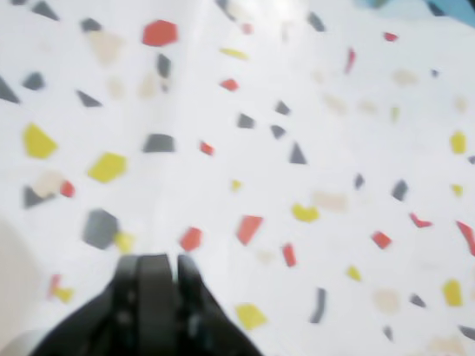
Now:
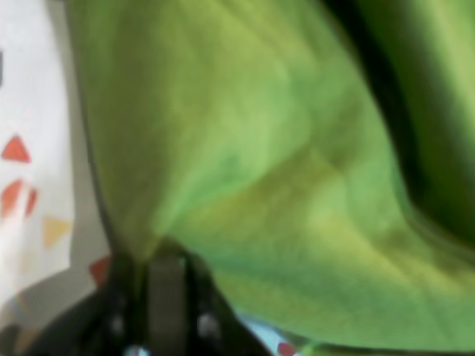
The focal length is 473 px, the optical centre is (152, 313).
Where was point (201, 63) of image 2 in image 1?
out of view
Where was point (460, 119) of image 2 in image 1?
out of view
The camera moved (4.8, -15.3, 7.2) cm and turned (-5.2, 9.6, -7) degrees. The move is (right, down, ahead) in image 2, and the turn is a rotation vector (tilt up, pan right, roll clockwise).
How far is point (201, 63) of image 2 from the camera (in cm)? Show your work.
In image 1: out of view, so can't triangulate
Depth by eye ≈ 12.0 cm
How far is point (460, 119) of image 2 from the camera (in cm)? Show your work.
In image 1: out of view, so can't triangulate
Depth by eye ≈ 15.4 cm
